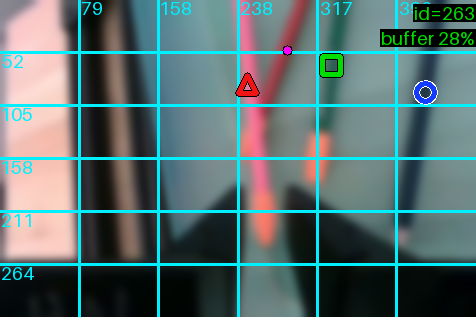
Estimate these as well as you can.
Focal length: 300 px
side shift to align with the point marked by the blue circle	right by 3.0 in
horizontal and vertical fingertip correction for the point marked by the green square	right by 1.6 in / up by 1.7 in
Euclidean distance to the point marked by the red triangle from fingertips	3.5 in
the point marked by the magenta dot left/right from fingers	right by 0.7 in
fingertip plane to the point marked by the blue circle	1.7 in
